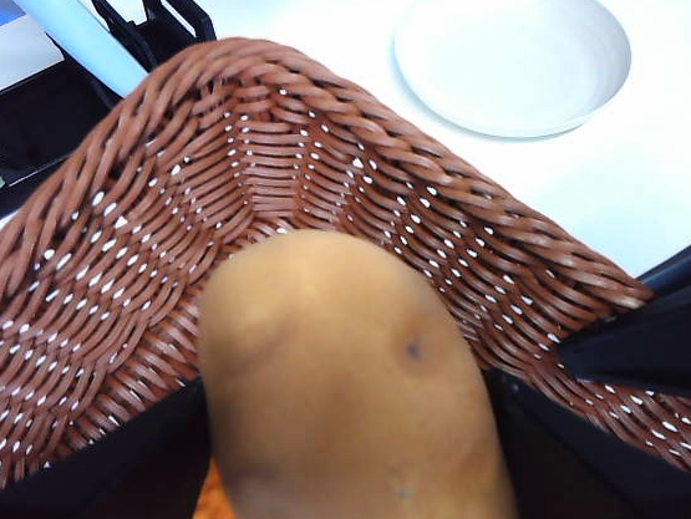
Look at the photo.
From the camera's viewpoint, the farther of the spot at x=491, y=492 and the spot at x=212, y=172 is the spot at x=212, y=172.
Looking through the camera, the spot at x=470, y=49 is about 20.9 inches away.
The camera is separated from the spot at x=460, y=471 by 3.8 inches.
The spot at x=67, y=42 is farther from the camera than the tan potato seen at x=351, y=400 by 11.0 inches.
